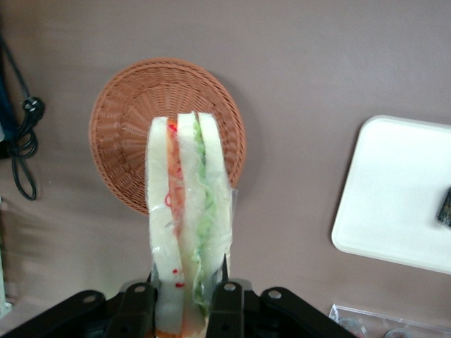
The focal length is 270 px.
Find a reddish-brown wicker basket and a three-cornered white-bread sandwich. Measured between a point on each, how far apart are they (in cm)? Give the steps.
Reddish-brown wicker basket: pixel (156, 87), depth ≈ 51.1 cm
Three-cornered white-bread sandwich: pixel (188, 190), depth ≈ 13.2 cm
Difference in the image plane ≈ 20.4 cm
Depth difference = 51.1 - 13.2 = 37.9 cm
Straight-line distance = √(difference in the image plane² + depth difference²) = √(20.4² + 37.9²) = 43.0 cm
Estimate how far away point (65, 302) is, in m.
0.10
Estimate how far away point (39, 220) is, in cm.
63.6
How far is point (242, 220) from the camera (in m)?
0.56
